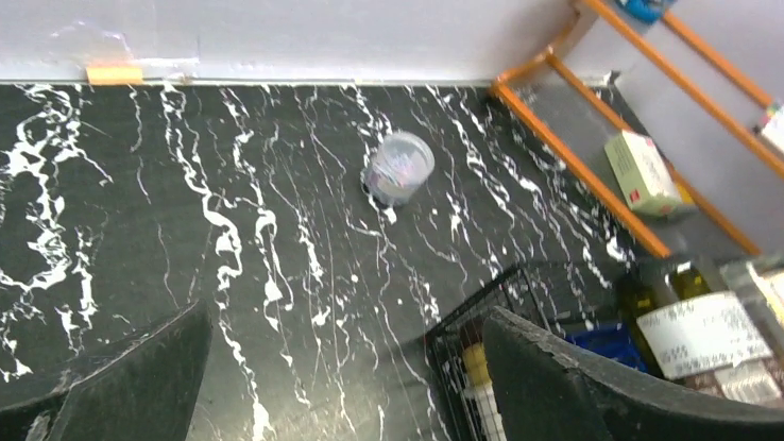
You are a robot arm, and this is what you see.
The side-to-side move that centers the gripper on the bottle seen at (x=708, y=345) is 0.239 m right.
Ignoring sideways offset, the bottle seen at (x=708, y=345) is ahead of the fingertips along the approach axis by 0.066 m.
